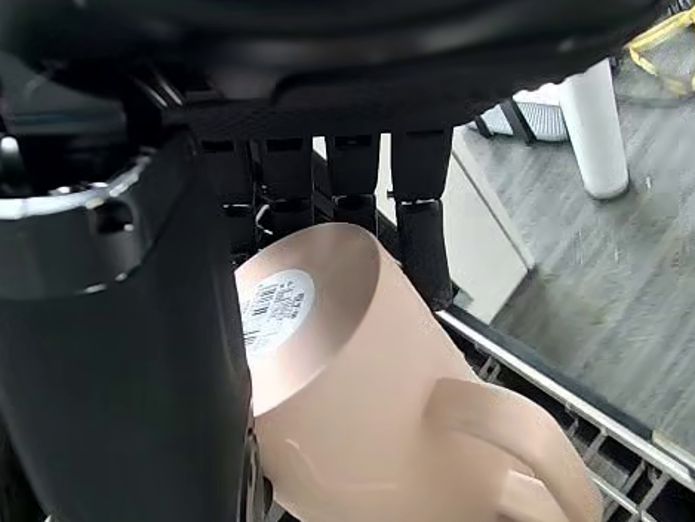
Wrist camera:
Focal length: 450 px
Question: Would the spot at pixel (279, 215) be more than 13 inches from the camera in this shot?
Answer: No.

Question: Which would the camera see as farther away: the spot at pixel (646, 306) or the spot at pixel (177, 415)?
Answer: The spot at pixel (646, 306).

Question: What depth would a depth sensor at the camera report for the spot at pixel (311, 410)?
Answer: Roughly 3.8 inches.

Question: Say which is more distant from the camera: the spot at pixel (104, 346) or the spot at pixel (390, 410).
Answer: The spot at pixel (390, 410).

